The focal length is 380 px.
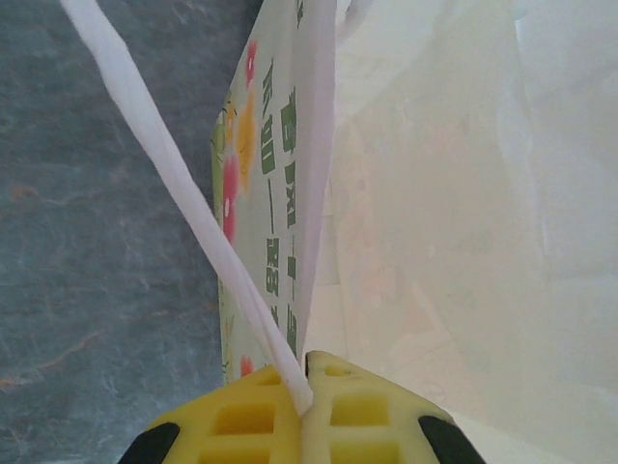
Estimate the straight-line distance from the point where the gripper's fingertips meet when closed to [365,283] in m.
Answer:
0.251

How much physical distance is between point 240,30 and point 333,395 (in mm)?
417

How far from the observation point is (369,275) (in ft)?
1.111

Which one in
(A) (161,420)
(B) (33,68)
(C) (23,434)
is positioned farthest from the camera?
(B) (33,68)

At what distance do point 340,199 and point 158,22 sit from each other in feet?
0.818

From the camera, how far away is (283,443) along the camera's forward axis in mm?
57

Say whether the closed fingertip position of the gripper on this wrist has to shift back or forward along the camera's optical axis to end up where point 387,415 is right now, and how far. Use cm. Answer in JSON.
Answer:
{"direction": "back", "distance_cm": 2.6}

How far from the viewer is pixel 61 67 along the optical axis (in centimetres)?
33.3

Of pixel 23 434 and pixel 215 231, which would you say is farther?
pixel 23 434

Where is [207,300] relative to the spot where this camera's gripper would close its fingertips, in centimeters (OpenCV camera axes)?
(-9.1, 2.7, 25.6)

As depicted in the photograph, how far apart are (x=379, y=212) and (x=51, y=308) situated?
0.286 meters

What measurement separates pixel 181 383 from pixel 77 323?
0.100 meters

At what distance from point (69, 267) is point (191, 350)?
0.125 m

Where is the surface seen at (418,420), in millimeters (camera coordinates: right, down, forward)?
(18, 30, 61)

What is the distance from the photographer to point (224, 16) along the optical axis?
0.395m

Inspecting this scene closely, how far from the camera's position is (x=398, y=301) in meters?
0.329

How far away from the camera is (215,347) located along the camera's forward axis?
0.347 meters

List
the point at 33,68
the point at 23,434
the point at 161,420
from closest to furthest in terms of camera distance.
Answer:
1. the point at 161,420
2. the point at 23,434
3. the point at 33,68

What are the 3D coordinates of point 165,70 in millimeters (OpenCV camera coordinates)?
(-134, -158, 365)

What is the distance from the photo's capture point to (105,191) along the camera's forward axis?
33.2 centimetres

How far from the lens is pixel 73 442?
29.9 cm

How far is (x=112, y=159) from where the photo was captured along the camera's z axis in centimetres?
33.8

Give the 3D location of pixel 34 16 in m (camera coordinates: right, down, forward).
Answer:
(-0.237, -0.189, 0.330)

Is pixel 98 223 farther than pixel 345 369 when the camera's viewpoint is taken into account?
Yes

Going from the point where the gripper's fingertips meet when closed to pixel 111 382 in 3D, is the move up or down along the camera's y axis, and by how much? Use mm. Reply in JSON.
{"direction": "down", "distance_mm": 90}

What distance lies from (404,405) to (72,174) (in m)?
0.347

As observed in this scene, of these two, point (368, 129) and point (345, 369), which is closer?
point (345, 369)
